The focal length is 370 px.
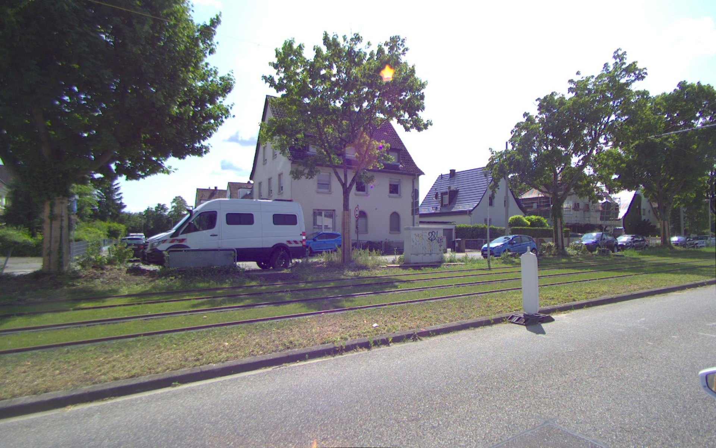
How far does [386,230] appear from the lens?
31153 mm

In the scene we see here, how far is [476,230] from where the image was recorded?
35847mm

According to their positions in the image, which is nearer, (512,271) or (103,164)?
(103,164)

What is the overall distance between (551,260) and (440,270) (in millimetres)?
8383

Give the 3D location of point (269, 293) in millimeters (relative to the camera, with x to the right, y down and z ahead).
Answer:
(-2563, 1784, 10271)

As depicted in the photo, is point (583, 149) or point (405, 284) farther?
point (583, 149)

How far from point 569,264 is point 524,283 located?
12296mm

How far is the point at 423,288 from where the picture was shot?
34.5ft

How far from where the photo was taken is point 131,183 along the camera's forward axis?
43.4ft

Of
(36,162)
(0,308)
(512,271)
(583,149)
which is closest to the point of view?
(0,308)

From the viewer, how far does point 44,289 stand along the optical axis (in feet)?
32.9

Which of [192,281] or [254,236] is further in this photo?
[254,236]

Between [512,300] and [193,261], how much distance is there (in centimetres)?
977

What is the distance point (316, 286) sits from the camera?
11.4 m

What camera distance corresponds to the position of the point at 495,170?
75.7 ft

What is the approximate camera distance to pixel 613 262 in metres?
18.0

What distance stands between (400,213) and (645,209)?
5417cm

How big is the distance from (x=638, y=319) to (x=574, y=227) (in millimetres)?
50897

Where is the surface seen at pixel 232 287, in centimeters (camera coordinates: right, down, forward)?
(-393, 178, 1124)

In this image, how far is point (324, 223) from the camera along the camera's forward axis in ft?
94.4

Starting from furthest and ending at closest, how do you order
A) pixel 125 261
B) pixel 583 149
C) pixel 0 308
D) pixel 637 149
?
pixel 637 149 → pixel 583 149 → pixel 125 261 → pixel 0 308

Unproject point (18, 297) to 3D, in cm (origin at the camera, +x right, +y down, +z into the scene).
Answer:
(-879, 175, 944)

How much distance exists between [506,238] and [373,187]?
12.0 meters
